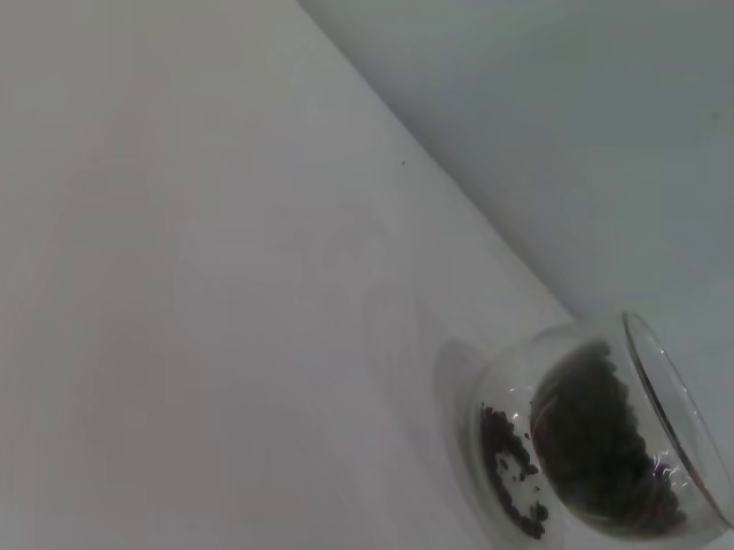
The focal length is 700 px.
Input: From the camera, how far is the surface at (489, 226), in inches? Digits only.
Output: 18.7
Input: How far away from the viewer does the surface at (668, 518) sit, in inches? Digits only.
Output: 9.3
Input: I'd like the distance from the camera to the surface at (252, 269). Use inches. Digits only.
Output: 8.5
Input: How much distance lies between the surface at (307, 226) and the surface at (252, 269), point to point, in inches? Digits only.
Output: 1.9
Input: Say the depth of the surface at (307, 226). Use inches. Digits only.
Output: 10.3
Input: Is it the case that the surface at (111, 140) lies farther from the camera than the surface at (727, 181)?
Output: no
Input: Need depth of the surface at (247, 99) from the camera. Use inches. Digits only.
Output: 10.6
